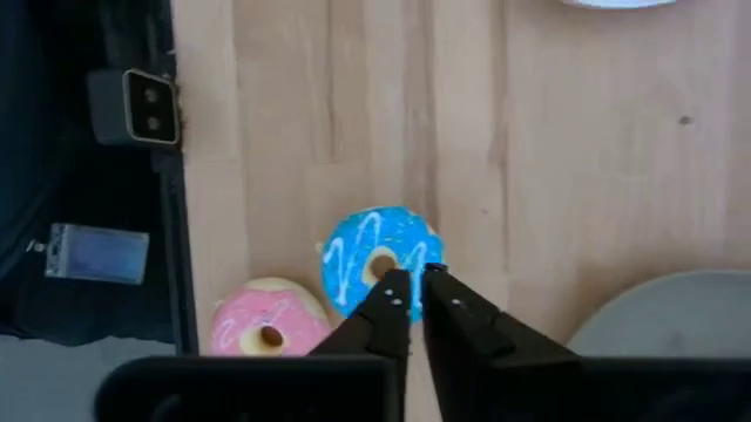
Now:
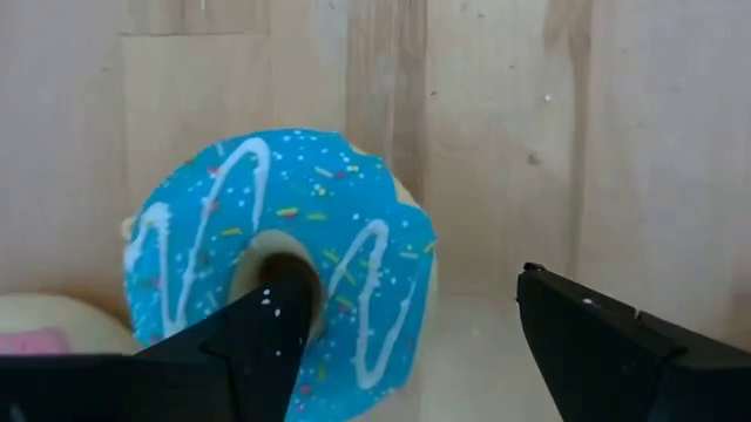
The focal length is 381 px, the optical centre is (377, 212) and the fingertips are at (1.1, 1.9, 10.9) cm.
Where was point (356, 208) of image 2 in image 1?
[413, 237]
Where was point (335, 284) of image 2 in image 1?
[405, 265]
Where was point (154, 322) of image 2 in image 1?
[336, 282]
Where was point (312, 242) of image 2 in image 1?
[397, 250]
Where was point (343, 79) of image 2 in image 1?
[402, 180]
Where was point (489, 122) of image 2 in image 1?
[465, 196]
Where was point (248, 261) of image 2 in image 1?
[370, 258]
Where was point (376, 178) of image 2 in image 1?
[420, 226]
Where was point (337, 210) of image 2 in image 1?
[406, 238]
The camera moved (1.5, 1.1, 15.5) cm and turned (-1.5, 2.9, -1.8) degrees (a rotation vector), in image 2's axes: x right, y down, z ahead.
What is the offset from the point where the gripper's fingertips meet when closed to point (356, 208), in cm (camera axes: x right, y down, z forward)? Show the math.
Match in image 1: (413, 237)
Lens distortion: small
With the camera's turn undone = (413, 237) rotated by (1.5, -2.9, 1.8) degrees = (393, 228)
Parallax in x = 393 - 356 = 37 px
Pixels from centre = 393 - 377 = 16 px
Depth = (focal length * move right - pixels from centre * move ahead) / parallax = (381 * 1.5 - 16 * 15.5) / 37 = (571.5 - 248) / 37 = 323.5 / 37 = 8.7 cm
Right of the camera = (x - centre x) * depth / focal length = (356 - 377) * 8.7 / 381 = -0.5 cm
Down from the camera = (y - centre y) * depth / focal length = (208 - 212) * 8.7 / 381 = -0.1 cm
Offset = (right, down, depth) - fingertips = (-0.5, -0.1, 8.7) - (1.1, 1.9, 10.9) = (-1.6, -2.0, -2.2) cm
Between the fingers? no
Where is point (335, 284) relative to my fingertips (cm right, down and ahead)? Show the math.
Match in image 1: (405, 265)
Lens distortion: small
With the camera's turn undone = (405, 265) rotated by (1.5, -2.9, 1.8) degrees = (384, 255)
Parallax in x = 384 - 335 = 49 px
Pixels from centre = 384 - 377 = 7 px
Depth = (focal length * move right - pixels from centre * move ahead) / parallax = (381 * 1.5 - 7 * 15.5) / 49 = (571.5 - 108.5) / 49 = 463 / 49 = 9.4 cm
Right of the camera = (x - centre x) * depth / focal length = (335 - 377) * 9.4 / 381 = -1.0 cm
Down from the camera = (y - centre y) * depth / focal length = (284 - 212) * 9.4 / 381 = 1.8 cm
Offset = (right, down, depth) - fingertips = (-1.0, 1.8, 9.4) - (1.1, 1.9, 10.9) = (-2.1, -0.1, -1.5) cm
Between the fingers? maybe
